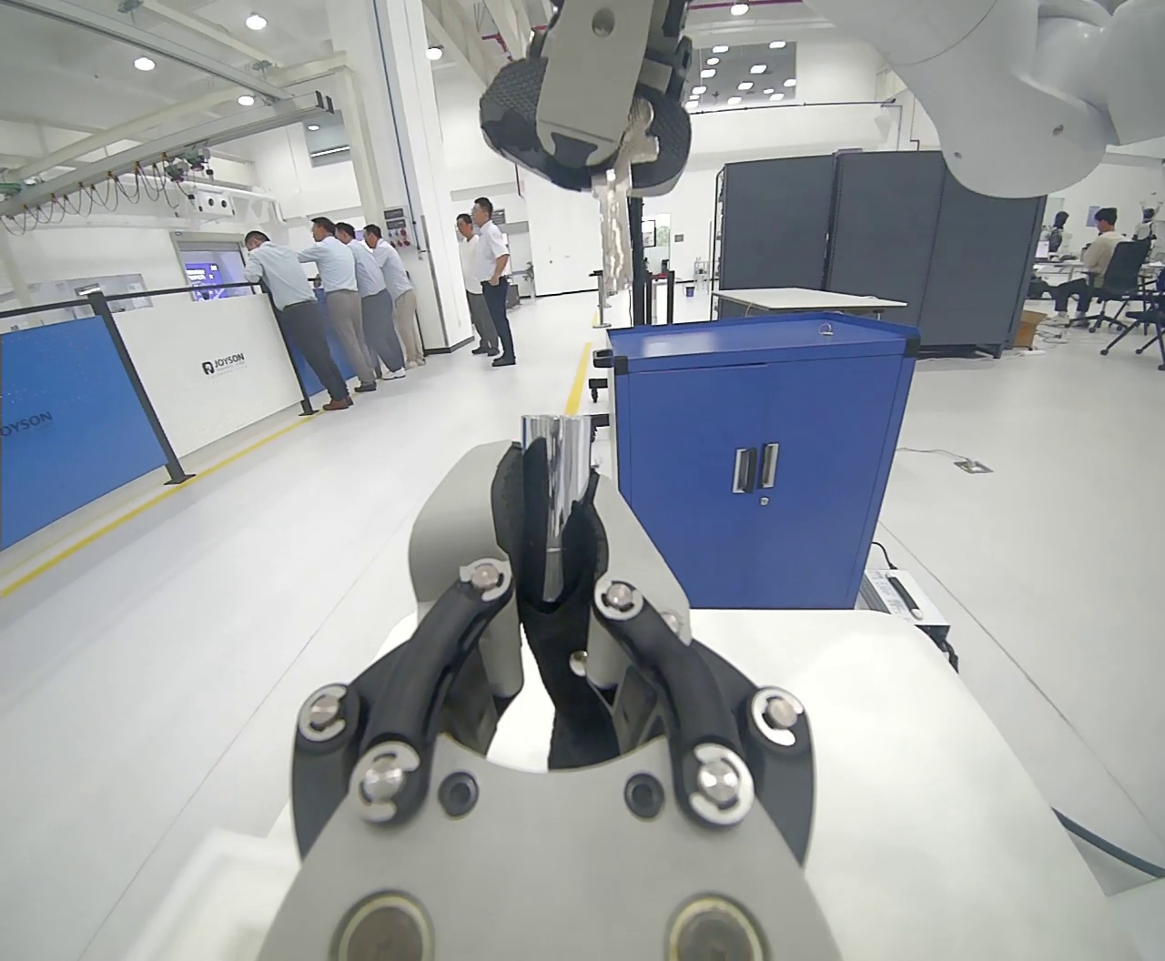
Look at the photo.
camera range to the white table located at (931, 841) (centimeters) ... 27.6
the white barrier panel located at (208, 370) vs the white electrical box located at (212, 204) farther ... white electrical box
